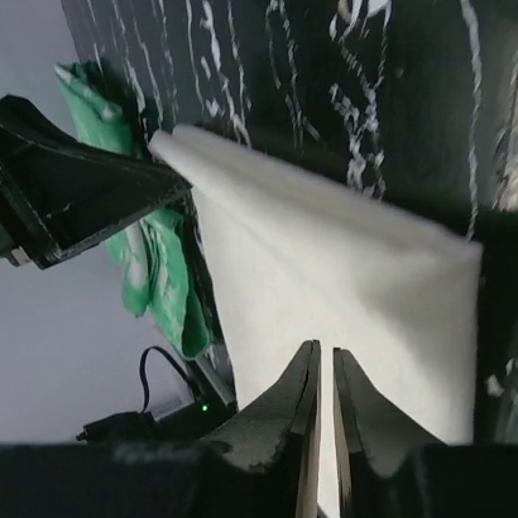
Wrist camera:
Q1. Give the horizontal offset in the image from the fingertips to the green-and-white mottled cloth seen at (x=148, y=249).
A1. Should be 171 millimetres left.

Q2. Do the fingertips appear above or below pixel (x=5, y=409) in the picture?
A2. In the picture, the fingertips are above pixel (x=5, y=409).

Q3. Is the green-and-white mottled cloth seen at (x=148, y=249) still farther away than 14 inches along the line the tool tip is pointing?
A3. no

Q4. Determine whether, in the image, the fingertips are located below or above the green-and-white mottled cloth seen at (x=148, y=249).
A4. In the image, the fingertips are below the green-and-white mottled cloth seen at (x=148, y=249).

